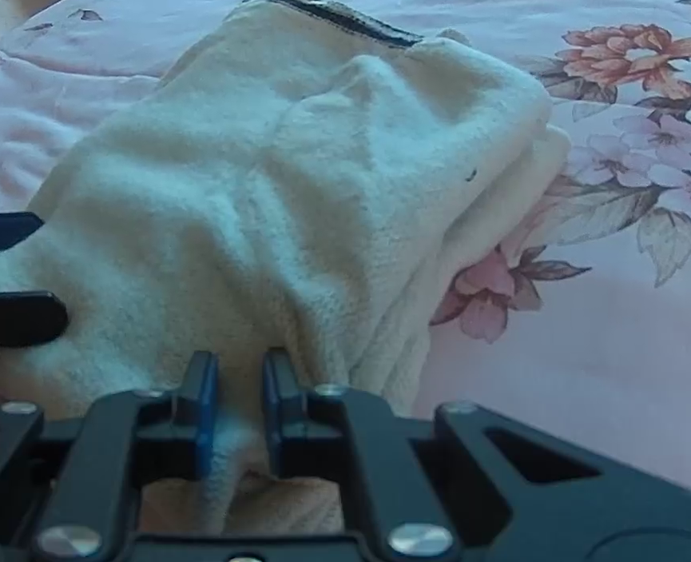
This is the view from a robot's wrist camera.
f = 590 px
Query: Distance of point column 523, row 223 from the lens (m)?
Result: 0.225 metres
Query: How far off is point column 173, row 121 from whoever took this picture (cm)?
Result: 22.8 centimetres
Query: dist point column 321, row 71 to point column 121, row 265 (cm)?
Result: 15.9 centimetres
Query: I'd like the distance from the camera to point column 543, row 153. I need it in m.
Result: 0.226 metres
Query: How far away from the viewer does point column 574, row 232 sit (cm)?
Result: 21.4 centimetres
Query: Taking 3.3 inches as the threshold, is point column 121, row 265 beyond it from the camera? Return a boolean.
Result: true
